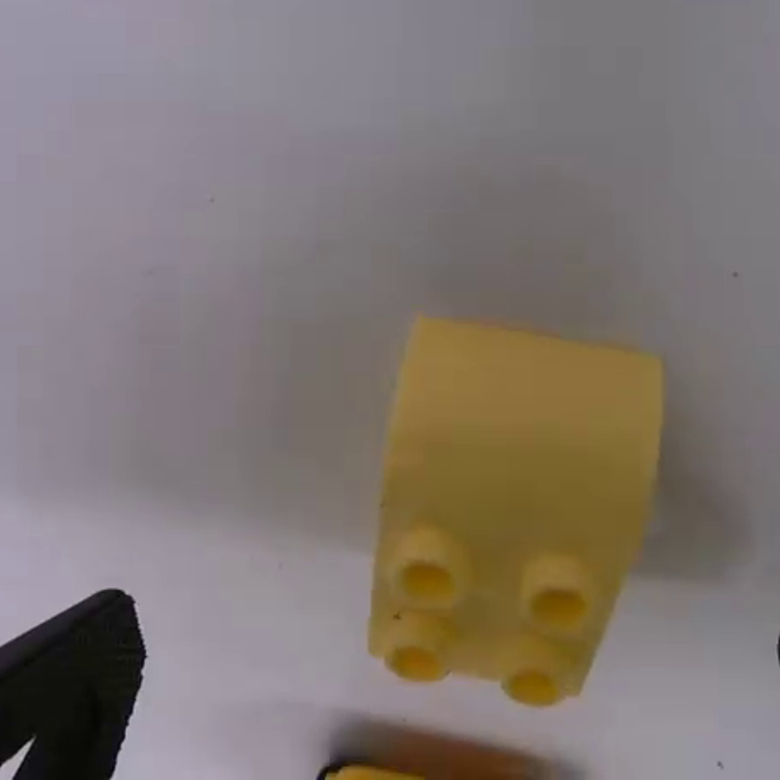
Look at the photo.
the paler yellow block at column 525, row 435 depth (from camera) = 7.7 centimeters
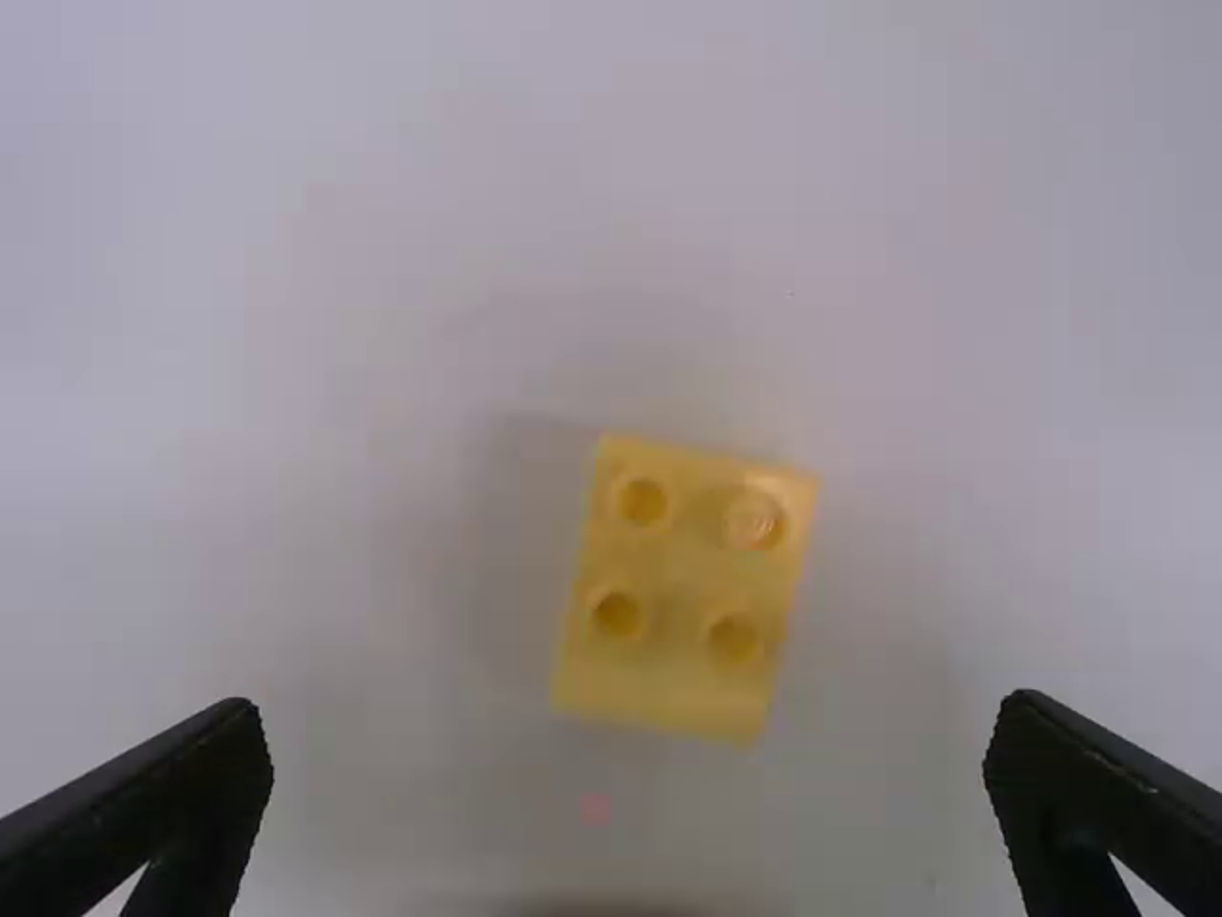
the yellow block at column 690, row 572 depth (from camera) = 10.5 centimeters
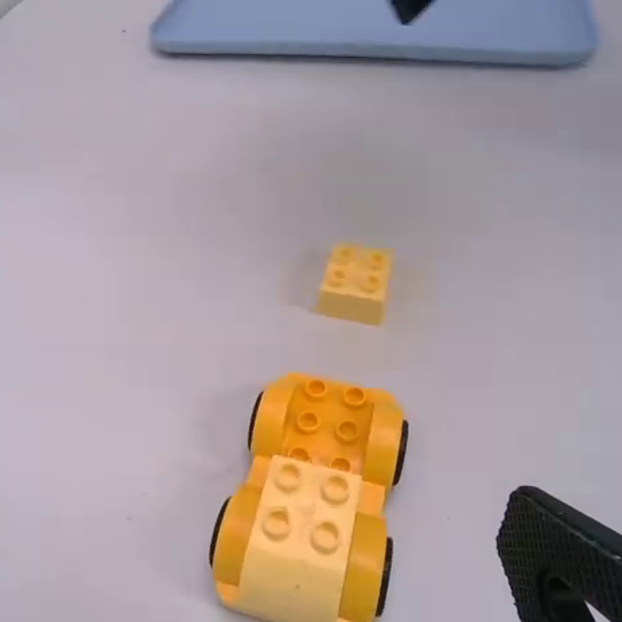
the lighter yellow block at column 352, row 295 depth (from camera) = 25.8 centimeters
